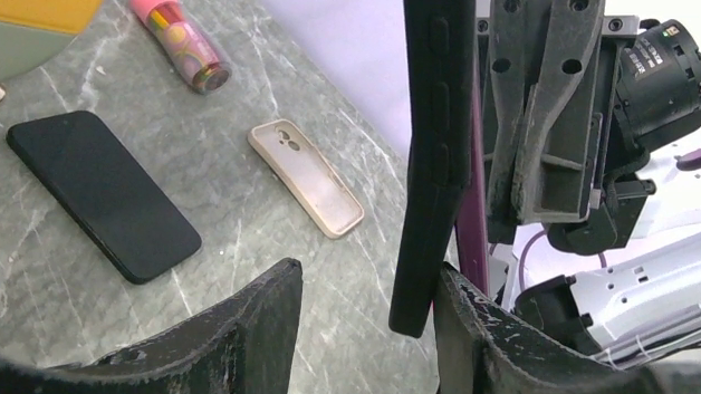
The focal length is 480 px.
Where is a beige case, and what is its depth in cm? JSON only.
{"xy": [280, 143], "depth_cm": 56.0}
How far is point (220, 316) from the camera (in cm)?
9.7
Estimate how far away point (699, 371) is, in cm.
3.5
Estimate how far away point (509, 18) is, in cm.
21.2
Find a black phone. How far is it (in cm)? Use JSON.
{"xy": [66, 145], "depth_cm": 36.1}
